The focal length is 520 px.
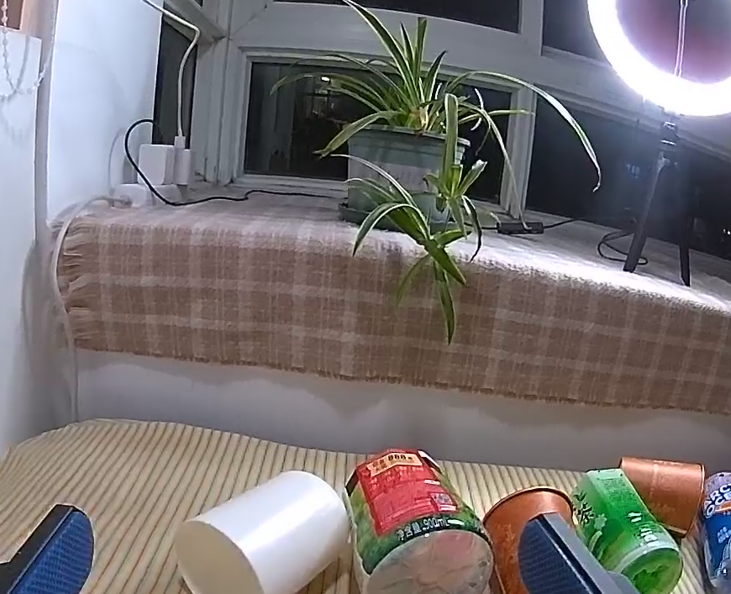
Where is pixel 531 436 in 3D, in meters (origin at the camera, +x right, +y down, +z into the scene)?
(0.181, 0.143, 0.520)

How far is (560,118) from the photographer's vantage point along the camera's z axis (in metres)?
1.19

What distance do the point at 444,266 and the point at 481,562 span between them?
217 mm

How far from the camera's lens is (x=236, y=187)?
3.796ft

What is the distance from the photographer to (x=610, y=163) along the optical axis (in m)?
1.23

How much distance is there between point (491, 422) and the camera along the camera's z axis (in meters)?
0.52

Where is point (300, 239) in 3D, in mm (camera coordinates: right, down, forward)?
(-58, -52, 465)

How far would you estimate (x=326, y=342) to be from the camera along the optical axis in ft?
1.59

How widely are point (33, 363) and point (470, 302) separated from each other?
1.459 ft

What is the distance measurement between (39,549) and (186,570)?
0.757ft

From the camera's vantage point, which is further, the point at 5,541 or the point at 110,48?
the point at 110,48

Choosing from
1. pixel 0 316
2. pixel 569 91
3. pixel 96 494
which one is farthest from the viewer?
pixel 569 91

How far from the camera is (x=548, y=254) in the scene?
0.58 metres

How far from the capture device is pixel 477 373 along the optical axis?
1.635 feet

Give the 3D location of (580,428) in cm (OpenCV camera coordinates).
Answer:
(23.8, 13.5, 51.9)

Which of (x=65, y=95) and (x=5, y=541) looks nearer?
(x=5, y=541)

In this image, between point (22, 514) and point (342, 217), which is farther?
point (342, 217)

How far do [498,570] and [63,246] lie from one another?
47.6 centimetres

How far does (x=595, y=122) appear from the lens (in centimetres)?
120.3

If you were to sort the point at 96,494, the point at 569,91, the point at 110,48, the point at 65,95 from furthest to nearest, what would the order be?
1. the point at 569,91
2. the point at 110,48
3. the point at 65,95
4. the point at 96,494

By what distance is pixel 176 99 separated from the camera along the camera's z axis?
101.2cm

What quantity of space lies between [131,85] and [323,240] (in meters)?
0.39

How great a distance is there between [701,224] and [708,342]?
1020 mm
